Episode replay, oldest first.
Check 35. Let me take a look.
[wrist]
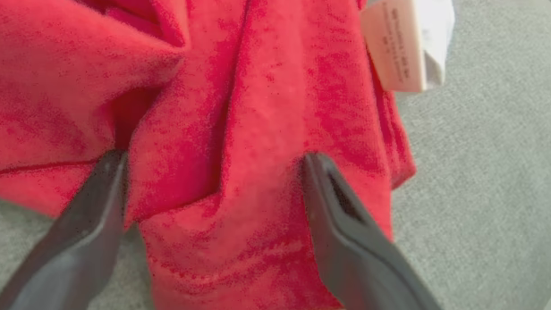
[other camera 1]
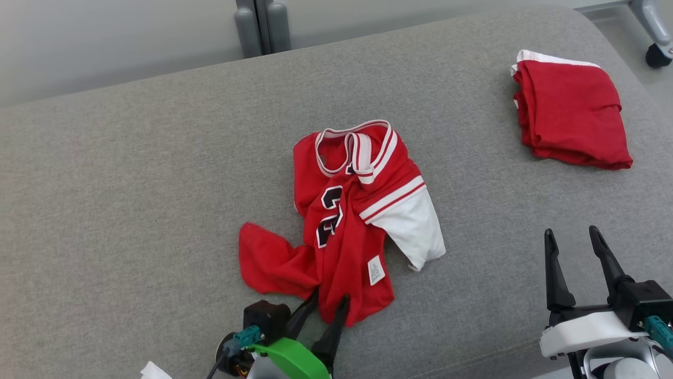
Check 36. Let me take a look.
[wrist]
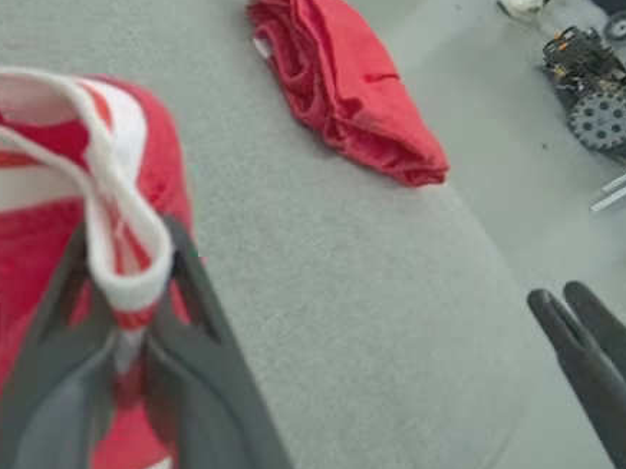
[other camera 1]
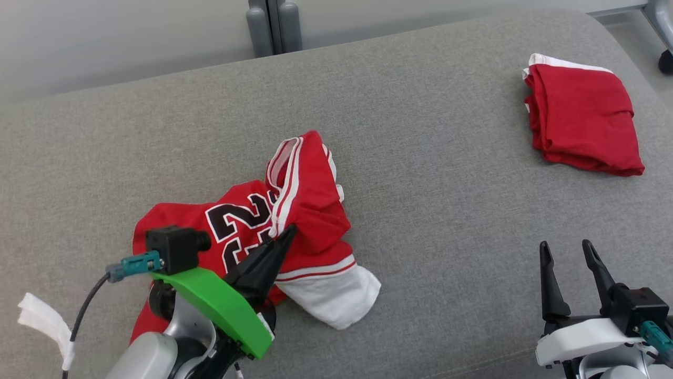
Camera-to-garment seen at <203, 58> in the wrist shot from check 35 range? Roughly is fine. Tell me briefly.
Close to 10 cm.
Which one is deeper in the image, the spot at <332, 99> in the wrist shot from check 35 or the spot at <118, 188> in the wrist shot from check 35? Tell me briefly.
the spot at <332, 99> in the wrist shot from check 35
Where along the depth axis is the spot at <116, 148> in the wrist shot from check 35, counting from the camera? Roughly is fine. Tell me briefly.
10 cm or so.
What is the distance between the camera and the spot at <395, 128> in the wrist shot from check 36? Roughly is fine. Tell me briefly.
I'd say 51 cm.
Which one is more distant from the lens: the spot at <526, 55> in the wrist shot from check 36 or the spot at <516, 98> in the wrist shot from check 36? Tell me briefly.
the spot at <526, 55> in the wrist shot from check 36
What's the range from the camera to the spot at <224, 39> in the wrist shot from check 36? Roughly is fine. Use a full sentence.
The camera is 48 cm from the spot at <224, 39> in the wrist shot from check 36.
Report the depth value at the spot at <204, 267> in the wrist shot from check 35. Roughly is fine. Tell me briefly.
10 cm from the camera.
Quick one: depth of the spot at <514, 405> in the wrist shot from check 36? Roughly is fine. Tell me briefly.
About 55 cm from the camera.
